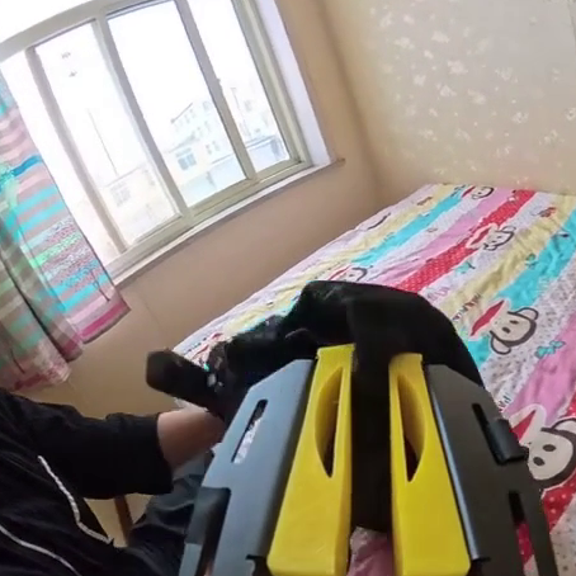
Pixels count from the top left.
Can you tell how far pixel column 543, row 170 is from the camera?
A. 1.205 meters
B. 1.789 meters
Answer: A
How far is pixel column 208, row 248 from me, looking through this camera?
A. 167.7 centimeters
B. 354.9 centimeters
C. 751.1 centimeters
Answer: A
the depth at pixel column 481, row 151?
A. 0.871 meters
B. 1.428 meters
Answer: B
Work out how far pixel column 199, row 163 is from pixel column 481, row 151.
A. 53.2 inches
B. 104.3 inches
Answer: A
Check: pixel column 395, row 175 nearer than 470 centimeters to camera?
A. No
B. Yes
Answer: B
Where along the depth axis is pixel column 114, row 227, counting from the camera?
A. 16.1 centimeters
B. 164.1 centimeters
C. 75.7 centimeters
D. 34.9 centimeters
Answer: B
